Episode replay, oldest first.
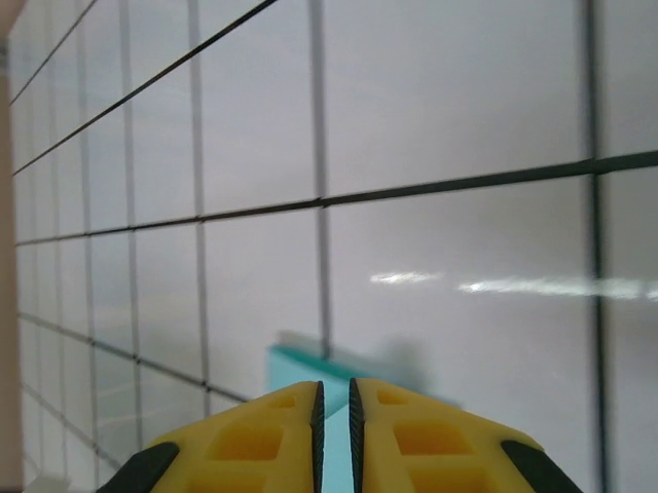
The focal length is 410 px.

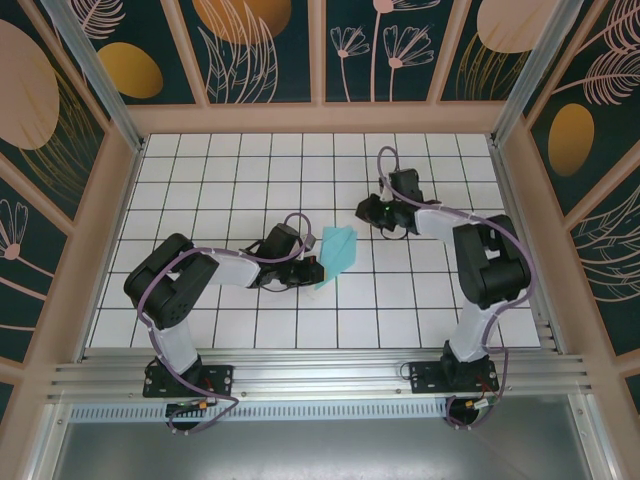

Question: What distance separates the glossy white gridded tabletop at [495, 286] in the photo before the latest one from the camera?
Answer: 126mm

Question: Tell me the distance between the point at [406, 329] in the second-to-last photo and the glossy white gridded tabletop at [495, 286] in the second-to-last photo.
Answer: 37mm

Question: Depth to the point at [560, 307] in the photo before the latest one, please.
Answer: 114mm

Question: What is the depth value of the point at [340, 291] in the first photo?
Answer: 168mm

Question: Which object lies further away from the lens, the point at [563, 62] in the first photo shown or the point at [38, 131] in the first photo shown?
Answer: the point at [38, 131] in the first photo shown

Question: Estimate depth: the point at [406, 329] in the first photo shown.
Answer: 148mm

